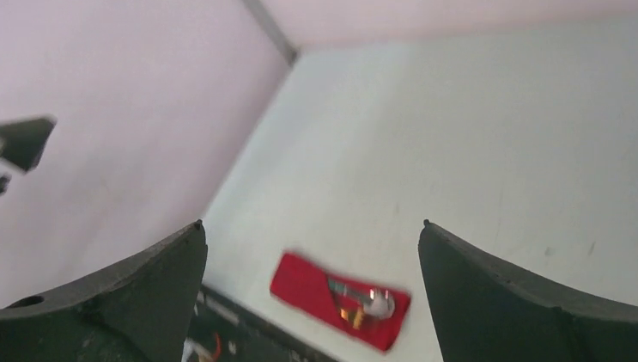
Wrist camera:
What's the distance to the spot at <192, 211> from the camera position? 100.6 cm
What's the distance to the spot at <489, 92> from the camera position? 68.6 cm
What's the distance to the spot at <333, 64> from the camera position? 99.3 cm
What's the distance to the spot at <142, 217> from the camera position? 90.3 cm
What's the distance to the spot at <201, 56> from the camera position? 96.2 cm
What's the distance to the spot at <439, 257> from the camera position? 12.5 cm
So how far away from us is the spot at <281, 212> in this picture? 79.4 cm
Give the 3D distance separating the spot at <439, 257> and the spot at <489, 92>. 65.2 cm
